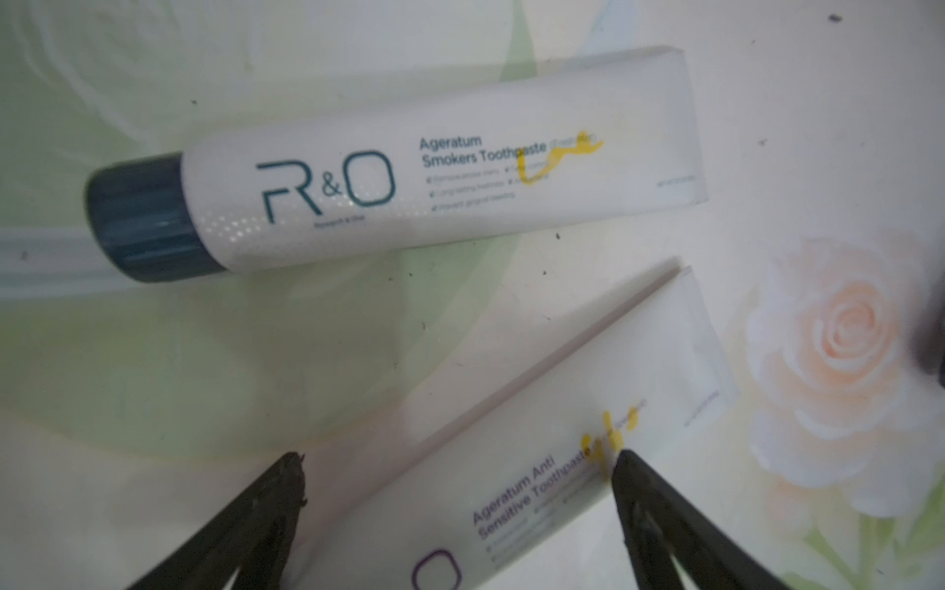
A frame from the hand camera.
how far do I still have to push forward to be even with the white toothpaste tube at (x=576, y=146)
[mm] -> Roughly 39 millimetres.
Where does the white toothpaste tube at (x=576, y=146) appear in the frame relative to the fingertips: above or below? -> Above.
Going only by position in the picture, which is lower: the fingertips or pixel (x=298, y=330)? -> The fingertips.
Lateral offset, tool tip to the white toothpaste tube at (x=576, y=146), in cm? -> Right 3.1 centimetres.
